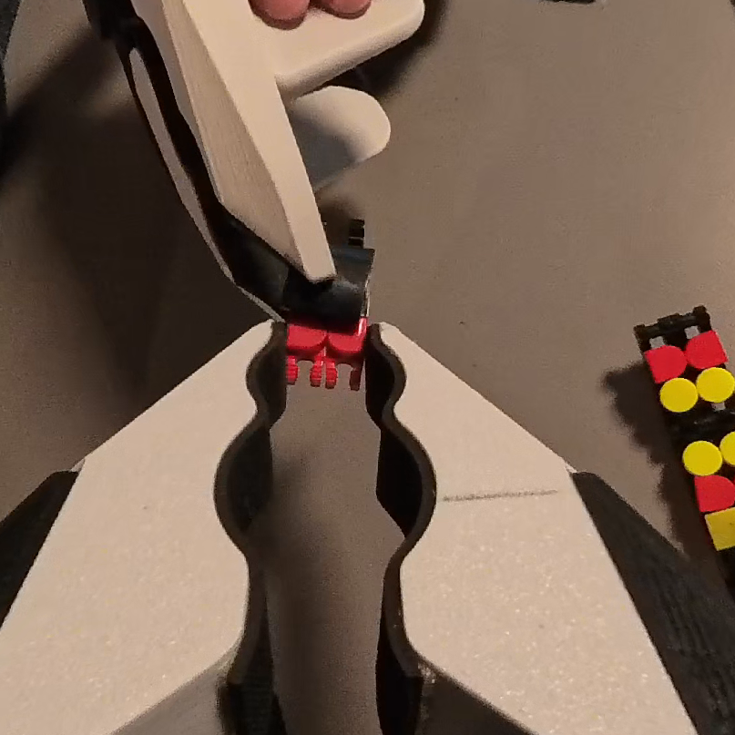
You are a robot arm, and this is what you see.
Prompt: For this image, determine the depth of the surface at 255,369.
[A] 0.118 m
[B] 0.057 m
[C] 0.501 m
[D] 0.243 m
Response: A

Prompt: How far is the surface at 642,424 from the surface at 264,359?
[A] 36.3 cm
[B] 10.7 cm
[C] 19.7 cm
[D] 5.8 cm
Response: B

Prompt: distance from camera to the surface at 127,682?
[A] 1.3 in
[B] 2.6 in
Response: B

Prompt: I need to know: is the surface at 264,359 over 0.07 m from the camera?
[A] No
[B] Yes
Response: B

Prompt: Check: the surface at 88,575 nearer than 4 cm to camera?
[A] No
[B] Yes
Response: A

